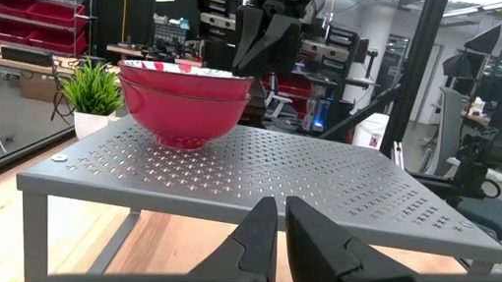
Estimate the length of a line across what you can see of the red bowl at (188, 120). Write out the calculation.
Actual size ≈ 8.8 cm
Edge pixels: (127, 107), (233, 126)
Size in pixels = sqrt((233 - 127)^2 + (126 - 107)^2) = 108 px
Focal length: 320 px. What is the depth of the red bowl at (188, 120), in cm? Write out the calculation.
Depth = focal length * actual size / size in pixels = 320 * 8.8 / 108 = 26.1 cm
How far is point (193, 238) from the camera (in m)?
0.43
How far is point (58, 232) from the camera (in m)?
0.38
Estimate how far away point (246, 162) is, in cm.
28.3
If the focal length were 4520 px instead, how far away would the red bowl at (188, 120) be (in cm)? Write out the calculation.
Depth = focal length * actual size / size in pixels = 4520 * 8.8 / 108 = 368.3 cm
